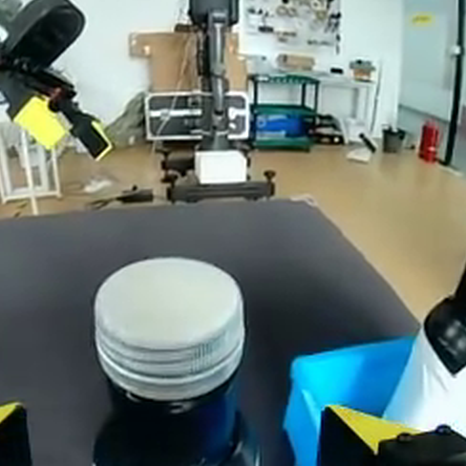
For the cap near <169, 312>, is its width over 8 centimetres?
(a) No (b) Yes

(a) No

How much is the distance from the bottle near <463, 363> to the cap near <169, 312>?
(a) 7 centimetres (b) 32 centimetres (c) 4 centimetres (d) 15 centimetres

(d) 15 centimetres

